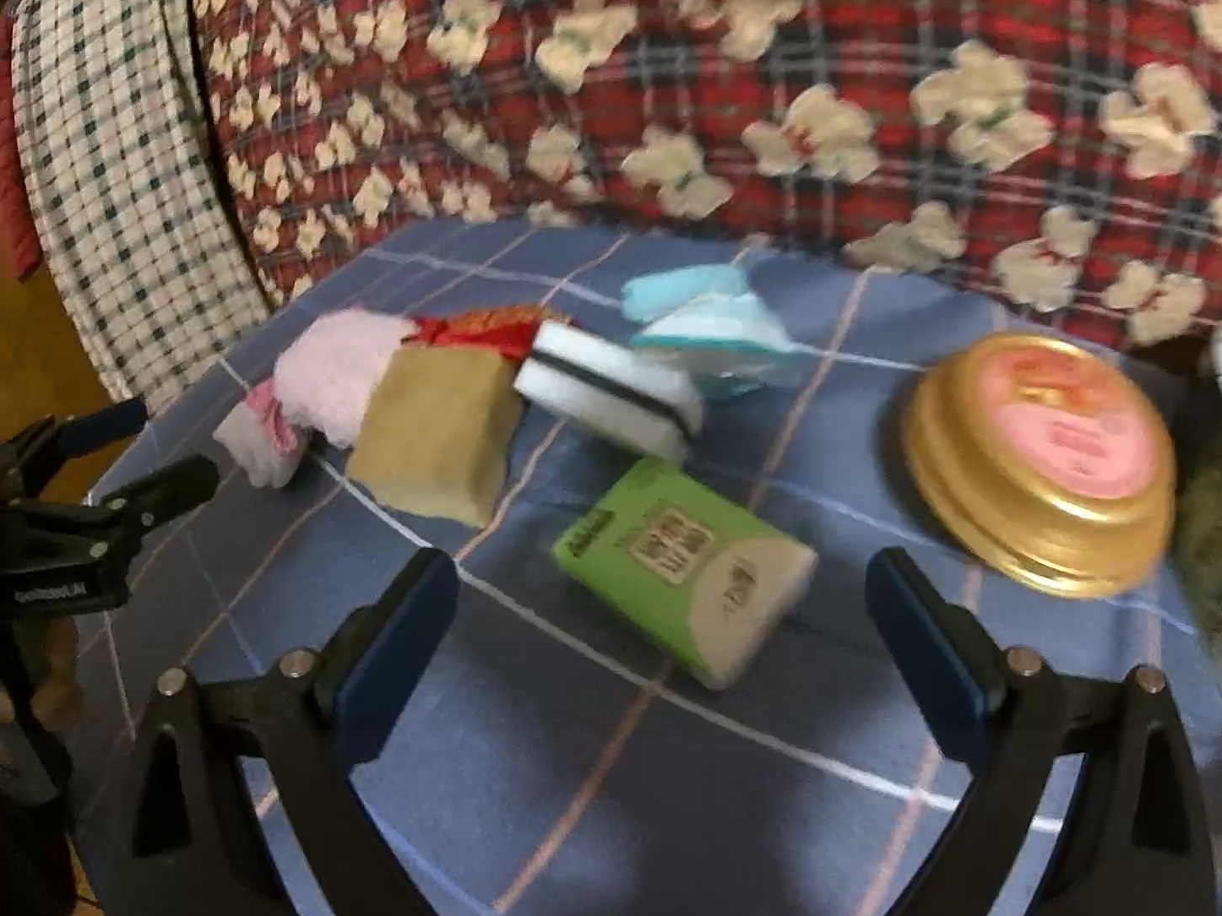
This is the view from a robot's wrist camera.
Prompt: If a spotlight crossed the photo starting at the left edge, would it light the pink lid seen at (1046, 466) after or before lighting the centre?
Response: after

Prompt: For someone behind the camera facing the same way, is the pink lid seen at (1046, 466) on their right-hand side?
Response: yes

